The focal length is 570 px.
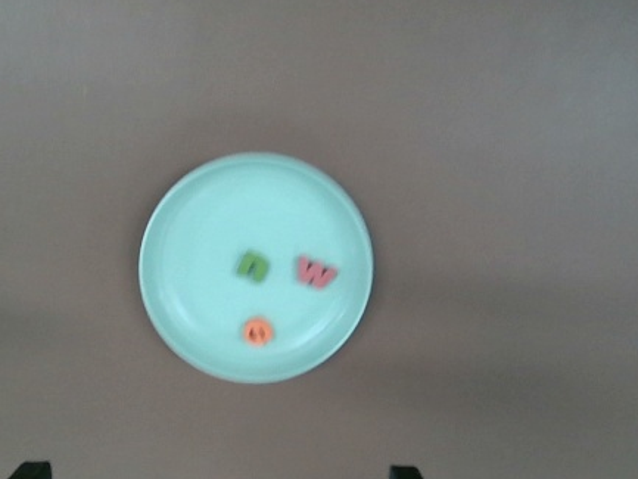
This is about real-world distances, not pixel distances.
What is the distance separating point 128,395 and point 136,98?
10.70 inches

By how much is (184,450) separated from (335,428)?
14.7 centimetres

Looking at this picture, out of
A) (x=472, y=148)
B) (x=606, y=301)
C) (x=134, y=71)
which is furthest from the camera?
(x=606, y=301)

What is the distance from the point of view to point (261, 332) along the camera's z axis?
51.1 centimetres

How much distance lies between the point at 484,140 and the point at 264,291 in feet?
0.747

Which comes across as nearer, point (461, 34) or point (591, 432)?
point (461, 34)

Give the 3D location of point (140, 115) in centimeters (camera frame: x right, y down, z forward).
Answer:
(-15.1, -10.5, 47.6)

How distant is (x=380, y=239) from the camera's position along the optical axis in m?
0.511

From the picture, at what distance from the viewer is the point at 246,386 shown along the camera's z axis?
0.525 meters

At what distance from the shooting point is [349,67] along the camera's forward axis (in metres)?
0.483

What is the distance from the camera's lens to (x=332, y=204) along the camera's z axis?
488mm

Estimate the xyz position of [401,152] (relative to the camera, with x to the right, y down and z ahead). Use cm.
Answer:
(6.9, -7.3, 49.9)

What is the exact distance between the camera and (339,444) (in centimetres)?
54.2

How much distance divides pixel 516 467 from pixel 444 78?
1.220 feet

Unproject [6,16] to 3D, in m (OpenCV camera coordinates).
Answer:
(-0.257, -0.183, 0.453)

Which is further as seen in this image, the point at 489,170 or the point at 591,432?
the point at 591,432

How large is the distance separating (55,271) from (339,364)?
0.273 m

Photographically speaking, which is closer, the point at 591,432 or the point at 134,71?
the point at 134,71

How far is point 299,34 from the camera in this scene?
47.5cm

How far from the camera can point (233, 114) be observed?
1.581 feet

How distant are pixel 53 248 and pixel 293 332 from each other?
228 millimetres

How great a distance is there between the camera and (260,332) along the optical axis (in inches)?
20.12

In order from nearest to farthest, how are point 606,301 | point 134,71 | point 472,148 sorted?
point 134,71, point 472,148, point 606,301
